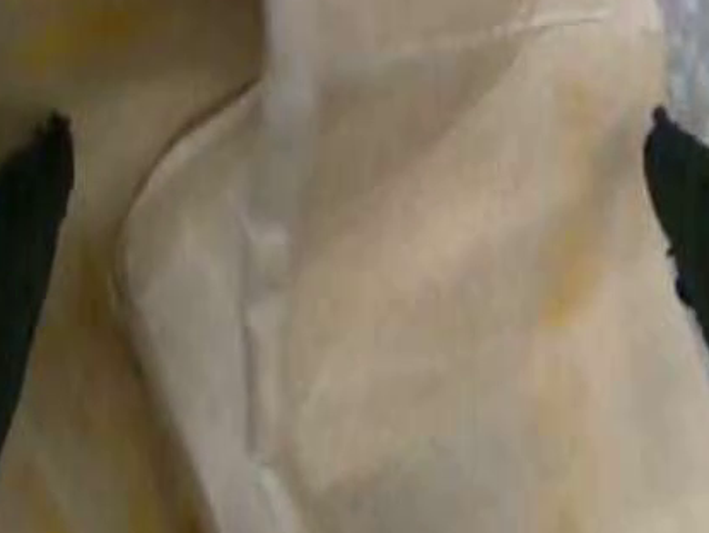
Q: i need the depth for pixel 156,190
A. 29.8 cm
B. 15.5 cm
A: B
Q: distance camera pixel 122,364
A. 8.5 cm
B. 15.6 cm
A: B
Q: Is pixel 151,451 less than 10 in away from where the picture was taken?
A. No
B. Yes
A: B
